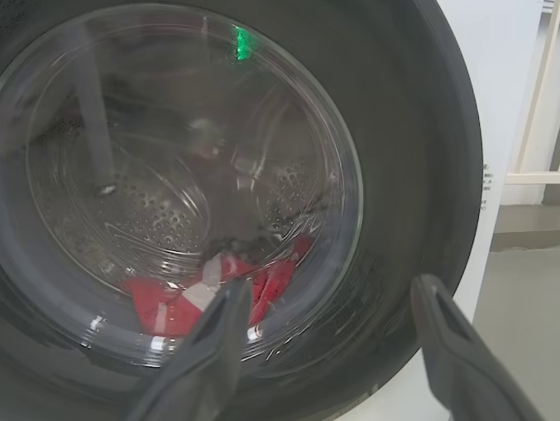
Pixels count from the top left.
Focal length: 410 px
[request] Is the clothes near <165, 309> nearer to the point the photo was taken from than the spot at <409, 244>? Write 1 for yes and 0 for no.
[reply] 0
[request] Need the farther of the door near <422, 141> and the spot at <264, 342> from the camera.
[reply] The spot at <264, 342>
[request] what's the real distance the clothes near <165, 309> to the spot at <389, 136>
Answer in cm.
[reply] Approximately 29.0 cm
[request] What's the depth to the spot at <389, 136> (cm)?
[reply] Approximately 31.2 cm
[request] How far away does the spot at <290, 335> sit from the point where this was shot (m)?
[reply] Approximately 0.404 m
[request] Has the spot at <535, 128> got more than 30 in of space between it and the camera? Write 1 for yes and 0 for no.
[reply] 1
